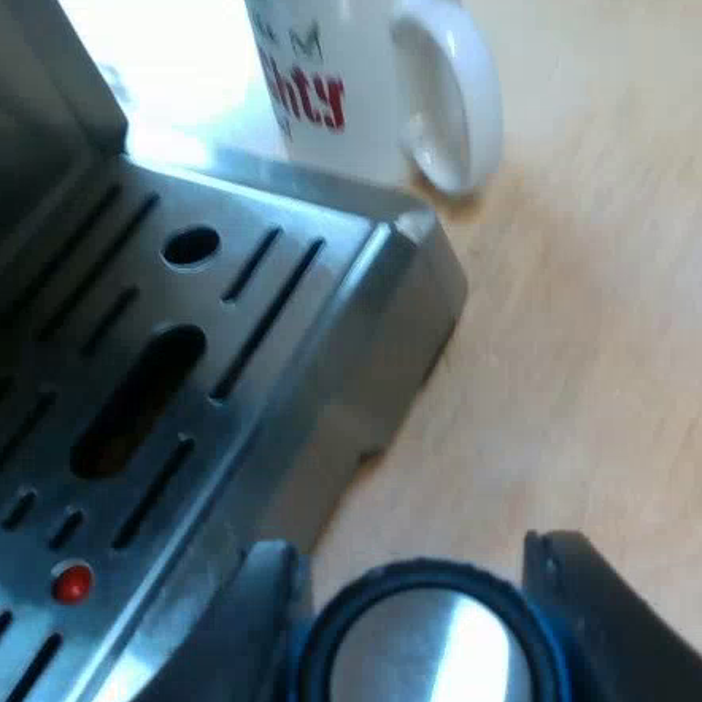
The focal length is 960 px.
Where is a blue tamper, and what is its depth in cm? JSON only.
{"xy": [423, 671], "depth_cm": 8.8}
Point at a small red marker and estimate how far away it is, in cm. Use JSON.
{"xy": [70, 583], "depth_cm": 24.5}
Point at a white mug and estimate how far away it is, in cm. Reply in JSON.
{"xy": [359, 75], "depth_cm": 34.9}
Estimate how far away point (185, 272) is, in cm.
30.3
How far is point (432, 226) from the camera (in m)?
0.313
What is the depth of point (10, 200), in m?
0.314
